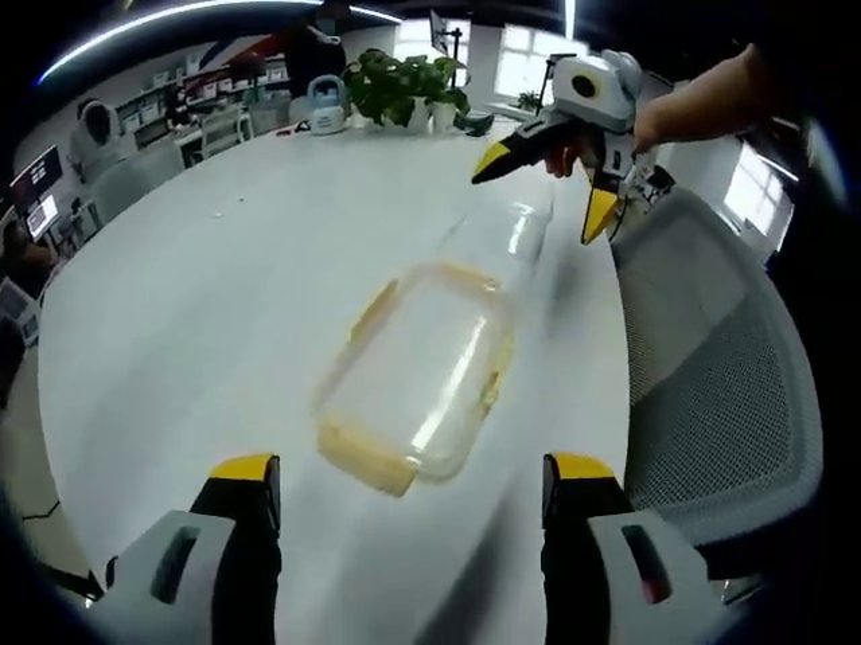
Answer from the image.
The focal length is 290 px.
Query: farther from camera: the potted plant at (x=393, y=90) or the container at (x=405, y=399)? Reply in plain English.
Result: Of the pair the potted plant at (x=393, y=90) and the container at (x=405, y=399), the one farther out is the potted plant.
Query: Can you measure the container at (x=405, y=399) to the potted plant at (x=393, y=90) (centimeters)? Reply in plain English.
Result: The container at (x=405, y=399) and the potted plant at (x=393, y=90) sit about 79.6cm from each other.
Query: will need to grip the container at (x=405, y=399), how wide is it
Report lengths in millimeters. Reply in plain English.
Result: Width-wise, the container at (x=405, y=399) comes in at 123mm.
